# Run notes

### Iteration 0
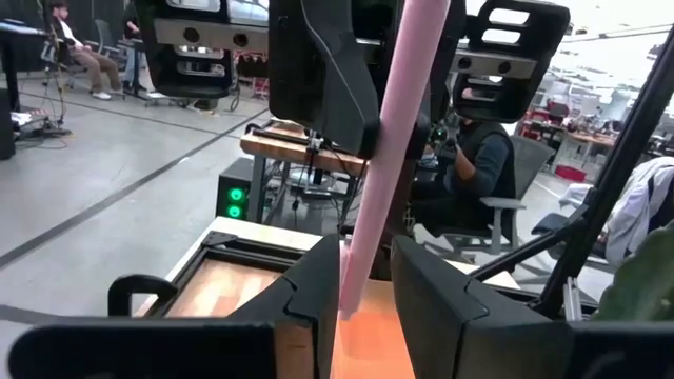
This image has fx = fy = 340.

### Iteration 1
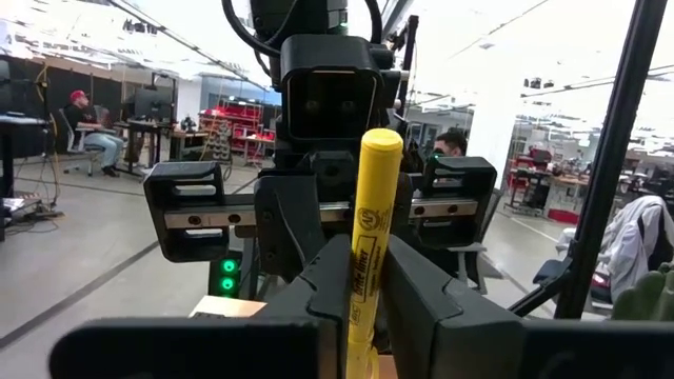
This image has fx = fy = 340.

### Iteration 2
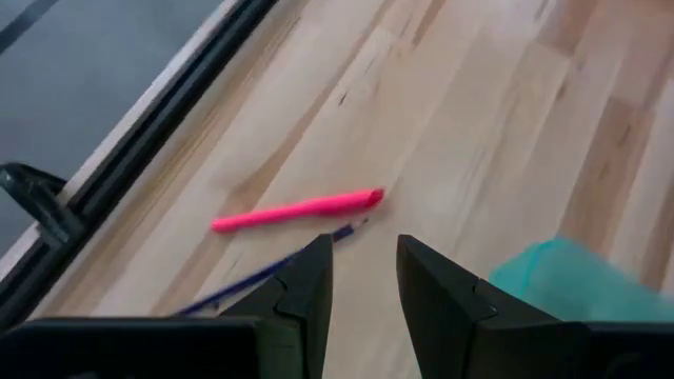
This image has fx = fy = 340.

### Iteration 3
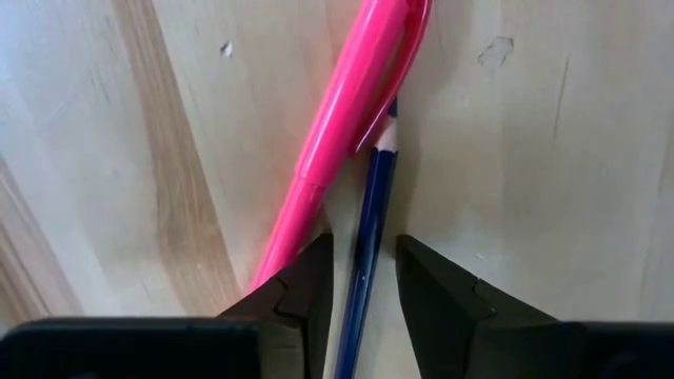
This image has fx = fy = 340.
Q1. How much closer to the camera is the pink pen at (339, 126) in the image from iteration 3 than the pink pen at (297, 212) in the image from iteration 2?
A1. 17.8 cm

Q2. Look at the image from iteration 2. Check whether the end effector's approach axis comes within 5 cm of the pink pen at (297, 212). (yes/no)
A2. no

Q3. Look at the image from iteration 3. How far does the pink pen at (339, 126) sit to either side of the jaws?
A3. 1.0 cm to the left

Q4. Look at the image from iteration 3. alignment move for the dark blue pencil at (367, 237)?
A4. 0.2 cm to the left, 0.8 cm up

